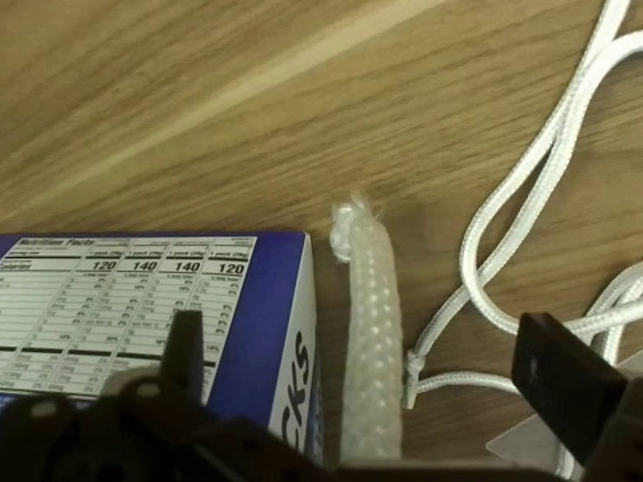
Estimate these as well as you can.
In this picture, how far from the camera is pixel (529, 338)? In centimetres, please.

16.0 cm

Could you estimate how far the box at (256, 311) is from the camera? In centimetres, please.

22.0 cm

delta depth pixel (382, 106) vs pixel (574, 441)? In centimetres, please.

8.7 cm

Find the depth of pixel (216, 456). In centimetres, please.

8.6 cm

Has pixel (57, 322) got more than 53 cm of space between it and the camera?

No

